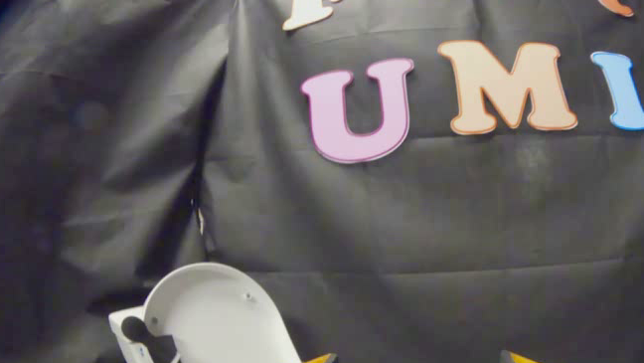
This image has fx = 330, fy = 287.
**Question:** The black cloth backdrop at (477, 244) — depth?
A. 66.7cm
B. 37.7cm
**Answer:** A

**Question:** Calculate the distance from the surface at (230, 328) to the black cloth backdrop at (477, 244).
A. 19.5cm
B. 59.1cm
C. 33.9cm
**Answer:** B

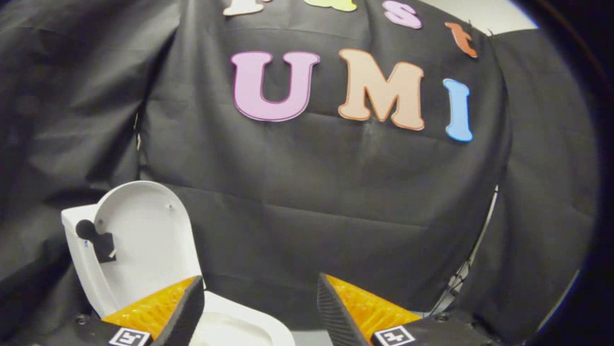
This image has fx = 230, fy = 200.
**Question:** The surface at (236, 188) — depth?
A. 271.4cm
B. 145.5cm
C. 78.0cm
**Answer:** C

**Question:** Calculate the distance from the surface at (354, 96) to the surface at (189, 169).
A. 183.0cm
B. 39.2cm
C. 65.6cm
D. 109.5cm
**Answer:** C

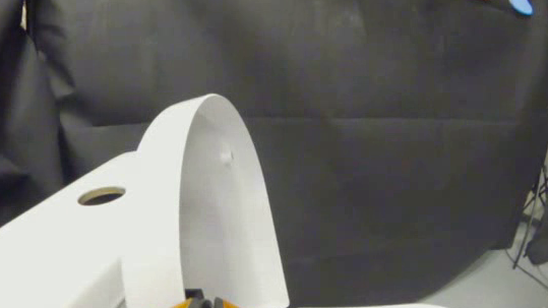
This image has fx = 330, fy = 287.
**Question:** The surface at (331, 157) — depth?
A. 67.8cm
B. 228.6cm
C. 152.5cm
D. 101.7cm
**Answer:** A

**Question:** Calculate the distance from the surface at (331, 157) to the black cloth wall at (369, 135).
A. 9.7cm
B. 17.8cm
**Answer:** A

